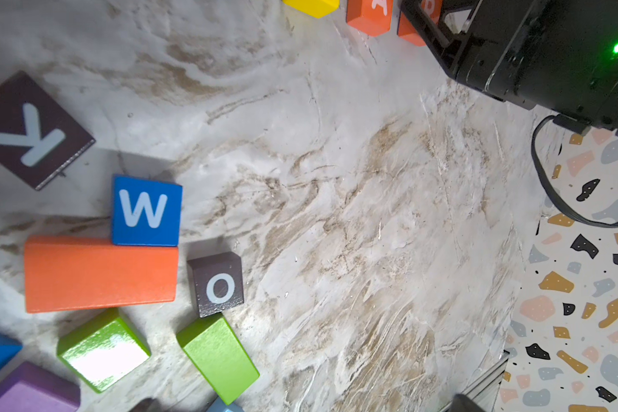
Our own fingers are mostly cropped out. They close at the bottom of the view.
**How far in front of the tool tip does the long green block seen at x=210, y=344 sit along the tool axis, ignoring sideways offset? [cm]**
7.0 cm

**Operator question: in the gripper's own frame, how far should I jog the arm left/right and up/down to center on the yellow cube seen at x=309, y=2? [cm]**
right: 0.2 cm / up: 13.2 cm

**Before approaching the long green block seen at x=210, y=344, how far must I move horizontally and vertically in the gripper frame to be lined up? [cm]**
left: 5.9 cm / down: 4.0 cm

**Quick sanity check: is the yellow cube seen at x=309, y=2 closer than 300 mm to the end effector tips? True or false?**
true

